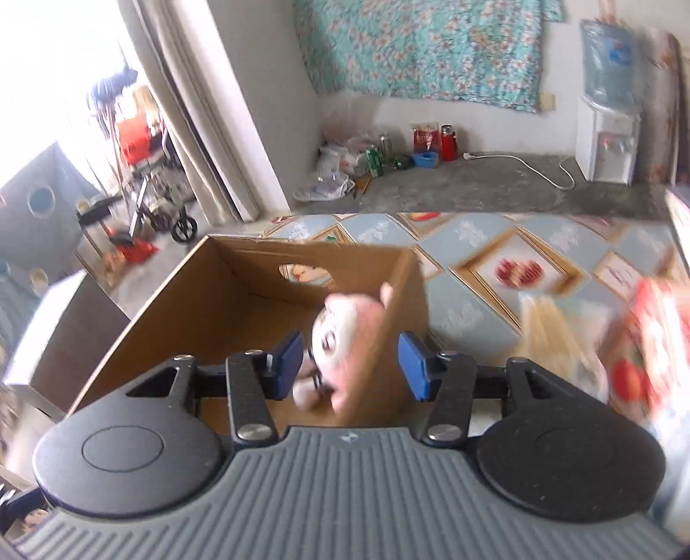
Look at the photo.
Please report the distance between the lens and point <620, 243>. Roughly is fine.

35 centimetres.

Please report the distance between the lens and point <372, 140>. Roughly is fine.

173 centimetres.

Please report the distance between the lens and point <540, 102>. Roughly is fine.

126 centimetres.

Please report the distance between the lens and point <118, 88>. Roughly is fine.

148 centimetres.

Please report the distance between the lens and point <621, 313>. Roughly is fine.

28 centimetres.

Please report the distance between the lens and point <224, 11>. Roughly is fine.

103 centimetres.

